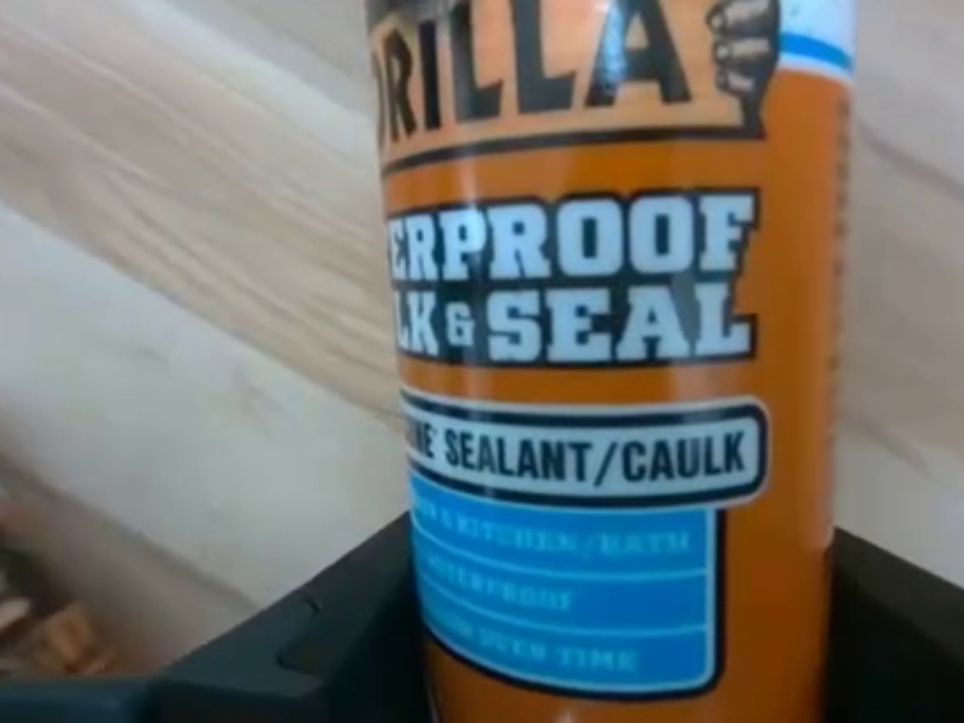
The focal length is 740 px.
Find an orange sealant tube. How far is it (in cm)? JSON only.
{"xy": [611, 120], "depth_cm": 5.3}
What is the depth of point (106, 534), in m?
0.141
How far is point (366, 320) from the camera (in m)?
0.126
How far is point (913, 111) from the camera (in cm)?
11.0
